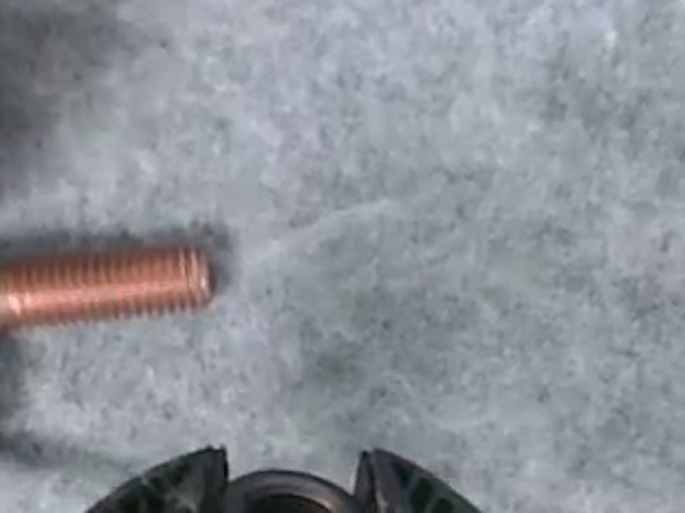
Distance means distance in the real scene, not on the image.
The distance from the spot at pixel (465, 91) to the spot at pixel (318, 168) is 0.9 in.
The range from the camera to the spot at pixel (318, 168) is 5.6 in.
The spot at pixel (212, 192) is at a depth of 5.6 in.
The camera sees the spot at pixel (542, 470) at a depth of 5.7 in.
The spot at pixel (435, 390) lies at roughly 5.7 in from the camera.
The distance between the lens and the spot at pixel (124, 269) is 5.4 in.
